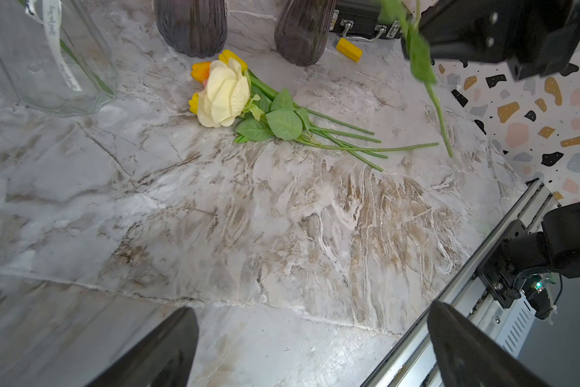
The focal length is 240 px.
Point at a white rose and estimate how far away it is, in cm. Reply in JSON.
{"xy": [225, 95], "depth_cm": 28.5}
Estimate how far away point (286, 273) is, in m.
0.299
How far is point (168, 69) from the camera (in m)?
0.359
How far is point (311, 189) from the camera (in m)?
0.363
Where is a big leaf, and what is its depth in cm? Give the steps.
Position in the image: (282, 119)
Endpoints: (271, 130), (299, 118)
Size in the image = √((299 - 271)² + (130 - 118)²) = 30 px
True size ≈ 4.4 cm
Distance = focal length × true size / size in the image = 240 × 4.4 / 30 = 35.2 cm
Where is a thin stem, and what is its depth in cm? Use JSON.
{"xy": [325, 130], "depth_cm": 42.2}
